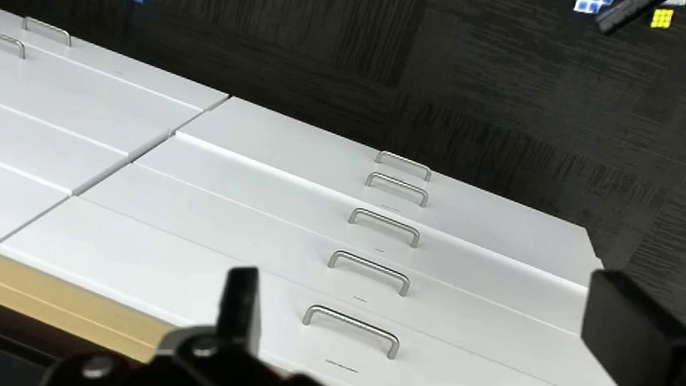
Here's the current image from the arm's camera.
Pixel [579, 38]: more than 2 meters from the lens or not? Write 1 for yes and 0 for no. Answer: 0
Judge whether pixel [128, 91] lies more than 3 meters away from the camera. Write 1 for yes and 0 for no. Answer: 0
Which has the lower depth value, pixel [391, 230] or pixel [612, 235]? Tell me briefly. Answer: Pixel [391, 230] is closest.
